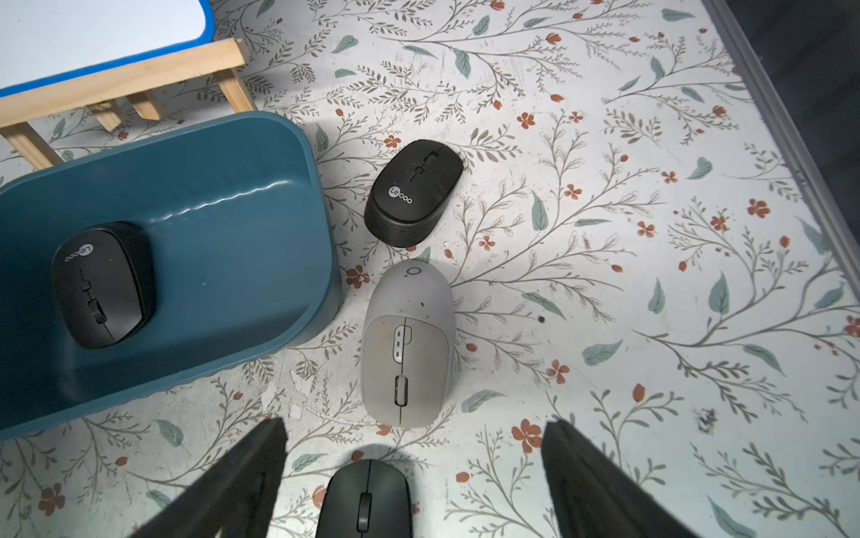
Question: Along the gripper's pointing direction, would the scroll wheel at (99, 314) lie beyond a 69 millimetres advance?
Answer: Yes

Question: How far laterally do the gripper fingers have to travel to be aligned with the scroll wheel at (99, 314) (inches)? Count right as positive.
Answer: -9.3

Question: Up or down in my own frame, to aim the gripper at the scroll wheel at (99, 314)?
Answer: down

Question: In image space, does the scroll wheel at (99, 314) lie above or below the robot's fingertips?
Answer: Above

